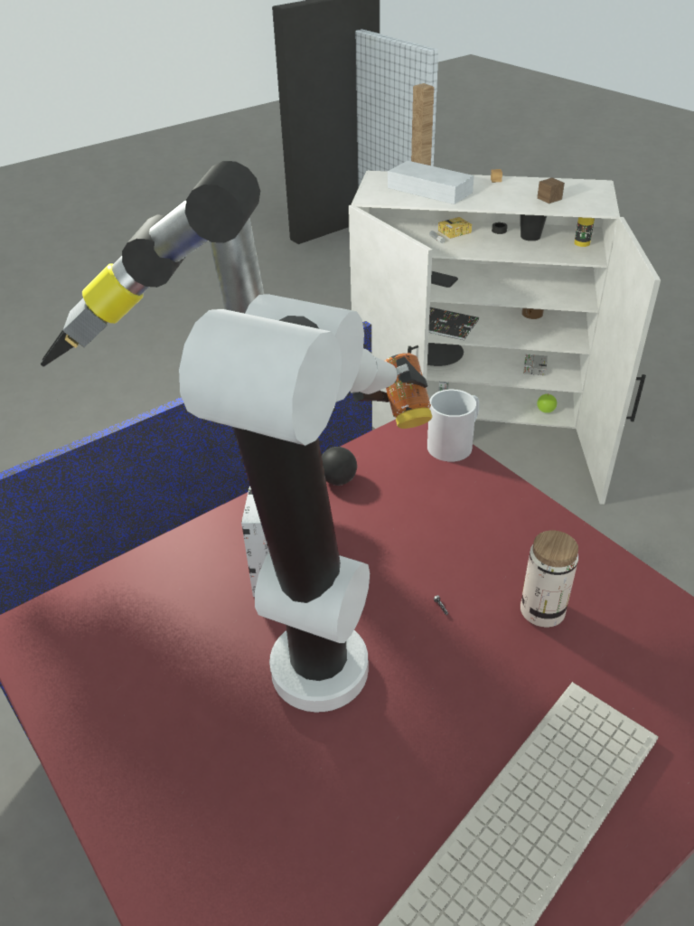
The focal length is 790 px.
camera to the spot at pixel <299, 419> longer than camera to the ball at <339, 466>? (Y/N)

N

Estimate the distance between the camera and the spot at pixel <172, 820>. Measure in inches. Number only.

39.5

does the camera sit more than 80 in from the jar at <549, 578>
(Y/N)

N

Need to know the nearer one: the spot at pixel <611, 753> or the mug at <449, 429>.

spot at pixel <611, 753>

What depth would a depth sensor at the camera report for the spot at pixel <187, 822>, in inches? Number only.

39.4

